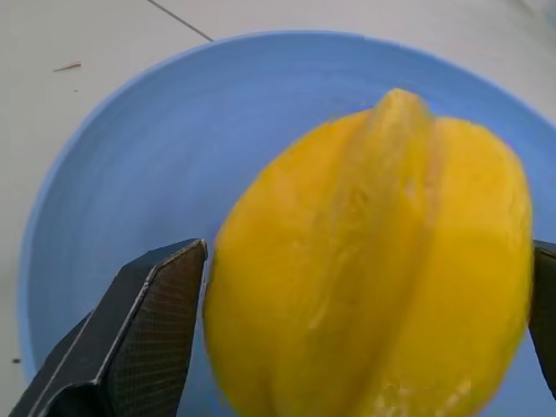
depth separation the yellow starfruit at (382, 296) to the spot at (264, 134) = 11.7 cm
